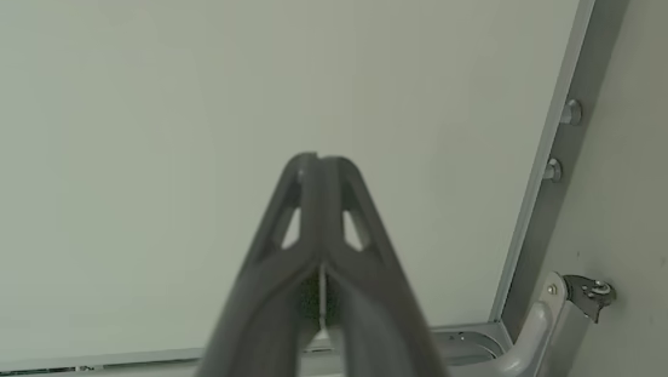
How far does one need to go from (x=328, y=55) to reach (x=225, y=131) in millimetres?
182

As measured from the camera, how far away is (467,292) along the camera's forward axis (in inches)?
47.61

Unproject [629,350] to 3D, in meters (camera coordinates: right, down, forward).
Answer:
(0.450, 0.247, 0.957)

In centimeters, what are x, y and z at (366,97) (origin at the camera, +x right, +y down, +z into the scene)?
(4.4, -13.2, 87.9)

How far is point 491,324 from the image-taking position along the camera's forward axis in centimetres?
129.4

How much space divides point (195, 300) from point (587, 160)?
2.317 ft

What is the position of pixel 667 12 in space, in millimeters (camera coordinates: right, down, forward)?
(440, -233, 817)

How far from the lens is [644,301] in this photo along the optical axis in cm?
91.0

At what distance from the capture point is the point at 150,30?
2.461ft

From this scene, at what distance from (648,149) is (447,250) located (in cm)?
37.7

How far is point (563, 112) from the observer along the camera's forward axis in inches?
40.81

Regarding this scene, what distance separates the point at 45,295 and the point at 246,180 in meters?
0.387

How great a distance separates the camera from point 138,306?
1.026 metres

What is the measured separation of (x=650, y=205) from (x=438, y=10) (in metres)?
0.409

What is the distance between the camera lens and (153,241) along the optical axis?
94.9 cm

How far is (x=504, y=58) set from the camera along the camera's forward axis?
2.929ft

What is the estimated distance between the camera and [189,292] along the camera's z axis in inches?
40.72

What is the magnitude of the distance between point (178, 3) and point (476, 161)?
0.531m
